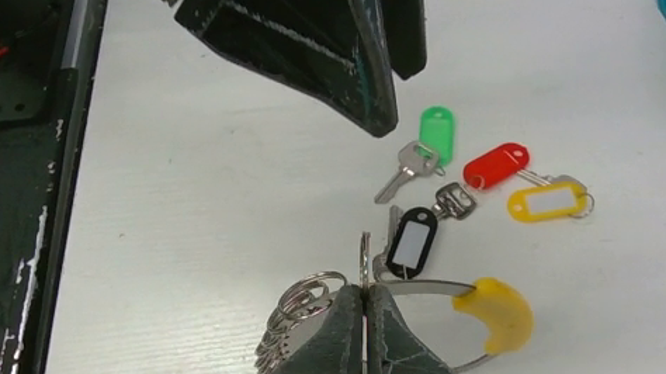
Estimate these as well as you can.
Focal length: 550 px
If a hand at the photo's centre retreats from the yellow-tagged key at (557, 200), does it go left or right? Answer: Left.
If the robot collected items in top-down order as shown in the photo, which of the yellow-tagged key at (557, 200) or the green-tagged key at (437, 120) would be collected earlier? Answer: The green-tagged key.
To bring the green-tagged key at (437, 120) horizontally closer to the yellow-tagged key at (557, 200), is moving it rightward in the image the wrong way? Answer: No.
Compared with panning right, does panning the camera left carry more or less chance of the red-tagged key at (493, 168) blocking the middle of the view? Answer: Less.
